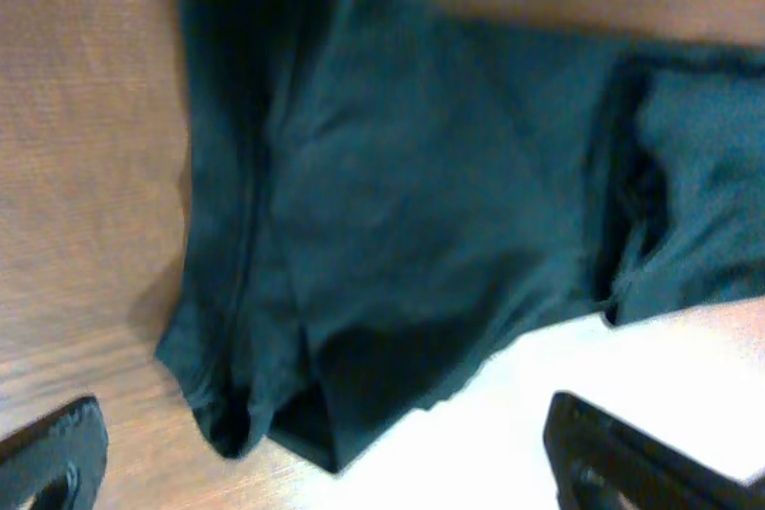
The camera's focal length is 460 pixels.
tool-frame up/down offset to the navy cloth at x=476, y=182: 2.0 cm up
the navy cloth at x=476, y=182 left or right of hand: Right
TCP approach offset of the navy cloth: 10.0 cm
